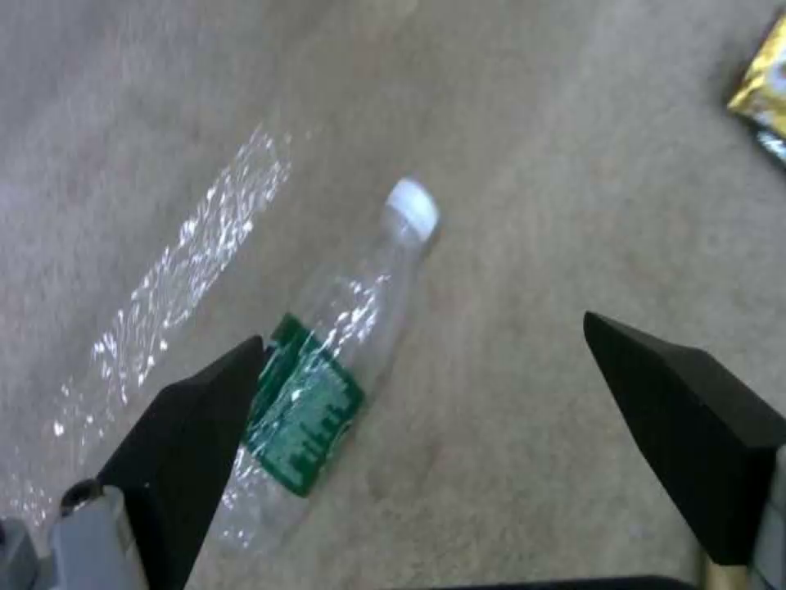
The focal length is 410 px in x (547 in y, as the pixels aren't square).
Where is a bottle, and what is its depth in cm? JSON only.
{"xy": [334, 342], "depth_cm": 20.7}
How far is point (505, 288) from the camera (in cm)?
26.4
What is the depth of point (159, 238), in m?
0.28
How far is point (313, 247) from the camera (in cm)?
27.2
